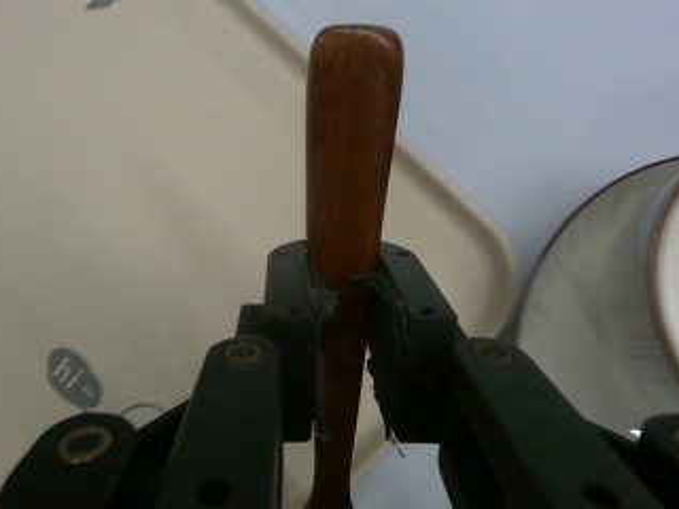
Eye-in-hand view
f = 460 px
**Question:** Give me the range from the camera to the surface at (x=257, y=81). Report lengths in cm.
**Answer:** Around 23 cm.

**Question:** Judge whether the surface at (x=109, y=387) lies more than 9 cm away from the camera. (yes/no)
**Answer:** yes

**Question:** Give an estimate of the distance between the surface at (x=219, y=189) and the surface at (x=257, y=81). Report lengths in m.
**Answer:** Roughly 0.06 m.

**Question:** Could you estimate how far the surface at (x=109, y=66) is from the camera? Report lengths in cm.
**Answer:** It's 22 cm away.

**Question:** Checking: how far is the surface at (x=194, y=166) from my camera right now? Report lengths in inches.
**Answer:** It's 9 in away.

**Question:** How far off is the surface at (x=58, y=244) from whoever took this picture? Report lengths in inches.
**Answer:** I'd estimate 8 in.

